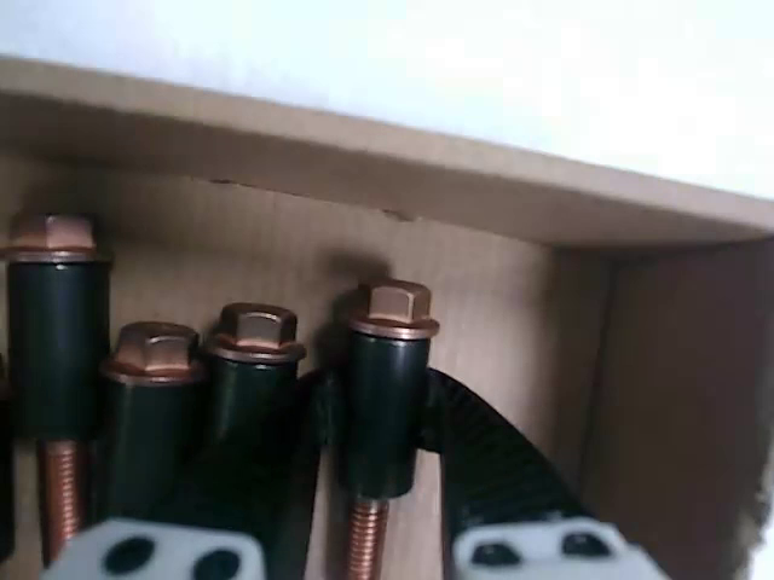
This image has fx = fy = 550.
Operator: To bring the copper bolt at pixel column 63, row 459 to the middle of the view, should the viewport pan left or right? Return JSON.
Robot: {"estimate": "left"}
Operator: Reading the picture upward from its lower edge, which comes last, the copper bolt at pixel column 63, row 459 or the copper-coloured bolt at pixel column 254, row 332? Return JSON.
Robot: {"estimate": "the copper-coloured bolt"}
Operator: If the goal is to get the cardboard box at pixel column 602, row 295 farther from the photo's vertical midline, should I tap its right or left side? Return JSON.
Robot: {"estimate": "left"}
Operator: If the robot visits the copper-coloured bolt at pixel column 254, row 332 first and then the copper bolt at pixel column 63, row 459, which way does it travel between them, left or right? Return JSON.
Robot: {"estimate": "left"}
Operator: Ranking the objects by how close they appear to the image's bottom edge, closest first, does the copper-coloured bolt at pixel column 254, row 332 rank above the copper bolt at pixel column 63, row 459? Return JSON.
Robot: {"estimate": "no"}
